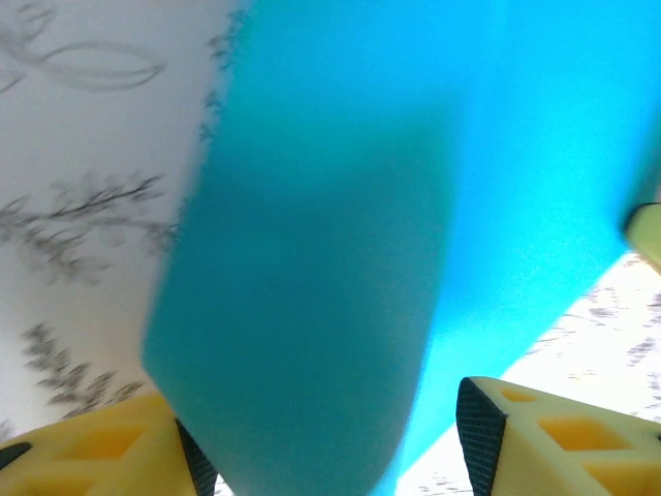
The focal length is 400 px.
What's the camera's distance to point (49, 141)? (Unit: centimetres)
=> 7.9
What's the camera's distance to point (322, 142)? (Unit: centimetres)
=> 9.7
What's the camera's distance to point (406, 316)? (Unit: centimetres)
=> 11.8
What's the camera's distance to point (120, 135)? (Unit: centimetres)
=> 8.3
What's the camera's distance to point (470, 433)? (Unit: centimetres)
=> 8.7
What's the camera's distance to point (488, 393)? (Unit: centimetres)
=> 7.9
